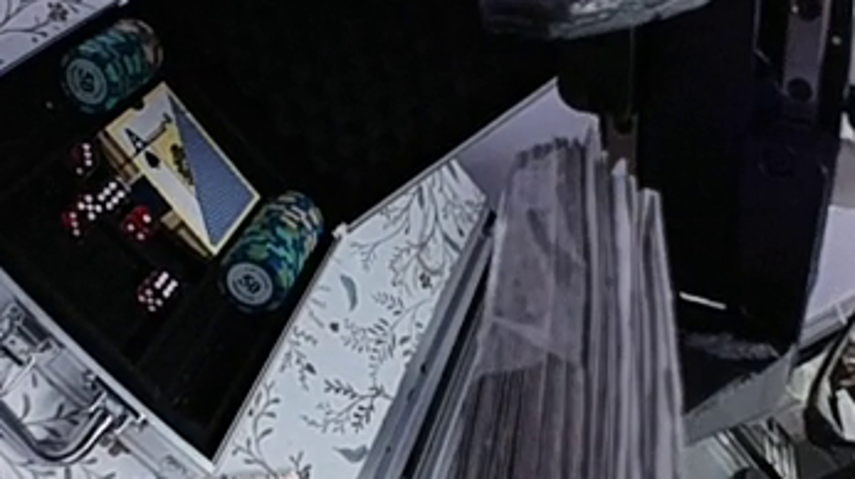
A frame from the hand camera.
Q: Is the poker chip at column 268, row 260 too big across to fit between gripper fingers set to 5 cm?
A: No
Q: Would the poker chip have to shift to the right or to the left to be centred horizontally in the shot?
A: Right
